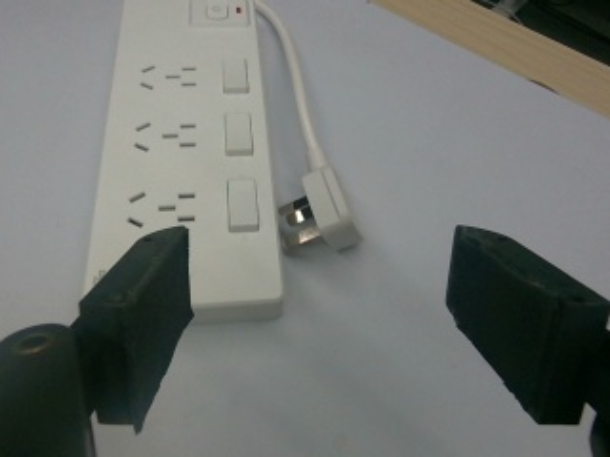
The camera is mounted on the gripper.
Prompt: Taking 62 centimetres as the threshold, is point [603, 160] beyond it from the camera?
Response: no

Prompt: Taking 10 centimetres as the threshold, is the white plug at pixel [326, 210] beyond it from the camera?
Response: yes

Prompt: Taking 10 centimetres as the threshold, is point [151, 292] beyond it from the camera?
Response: no

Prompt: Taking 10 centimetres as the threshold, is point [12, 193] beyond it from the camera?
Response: yes

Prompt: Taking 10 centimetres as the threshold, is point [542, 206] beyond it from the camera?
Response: yes

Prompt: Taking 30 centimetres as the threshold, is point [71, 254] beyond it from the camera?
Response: no

